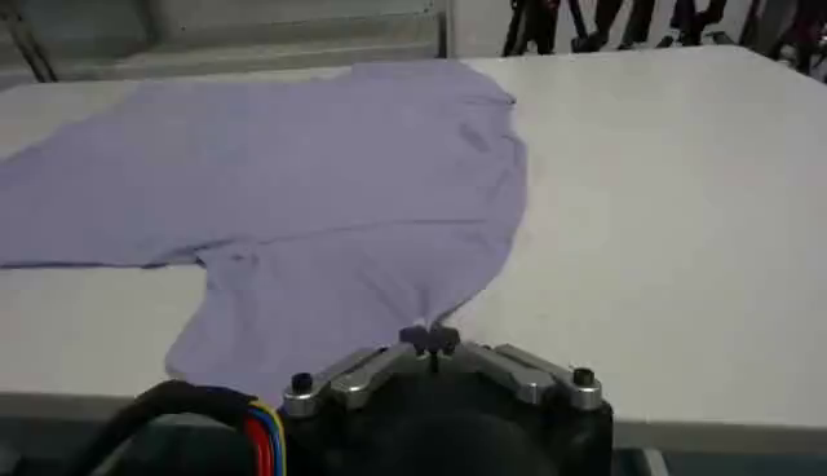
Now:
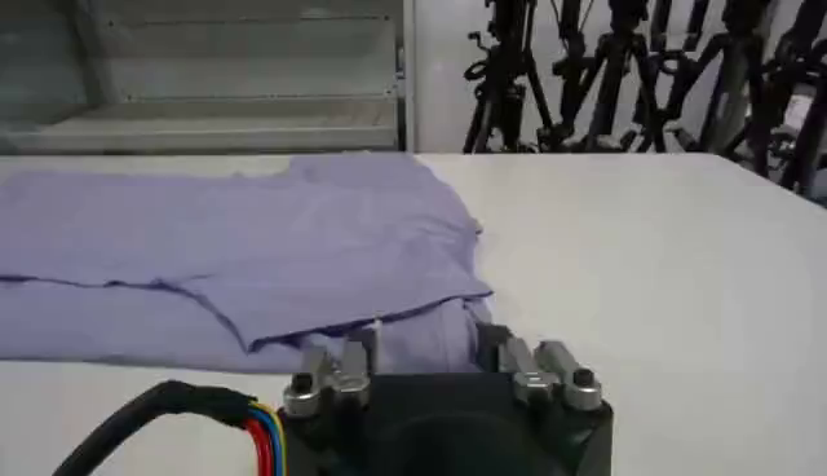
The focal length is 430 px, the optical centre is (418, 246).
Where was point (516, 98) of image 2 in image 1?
[551, 7]
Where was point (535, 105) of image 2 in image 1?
[570, 13]
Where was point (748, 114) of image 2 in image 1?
[793, 12]
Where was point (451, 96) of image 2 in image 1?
[487, 10]
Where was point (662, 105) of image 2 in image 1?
[702, 8]
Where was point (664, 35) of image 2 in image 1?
out of view
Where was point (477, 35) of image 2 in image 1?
out of view
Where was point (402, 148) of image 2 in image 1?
[444, 58]
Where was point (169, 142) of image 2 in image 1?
[231, 68]
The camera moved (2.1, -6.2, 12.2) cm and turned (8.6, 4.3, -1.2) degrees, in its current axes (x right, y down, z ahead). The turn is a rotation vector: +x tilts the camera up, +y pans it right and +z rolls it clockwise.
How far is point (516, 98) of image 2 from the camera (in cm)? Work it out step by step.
In image 1: (551, 7)
Lens distortion: small
Without the rotation = (551, 7) rotated by (-8.6, -4.3, 1.2) degrees = (513, 91)
Shift in y = 91 - 98 = -7 px, too small to triangulate
Depth ≈ 92.0 cm
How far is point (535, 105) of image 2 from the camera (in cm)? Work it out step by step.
In image 1: (570, 13)
Lens distortion: small
Without the rotation = (570, 13) rotated by (-8.6, -4.3, 1.2) degrees = (530, 97)
Shift in y = 97 - 105 = -8 px, too small to triangulate
Depth ≈ 112.9 cm
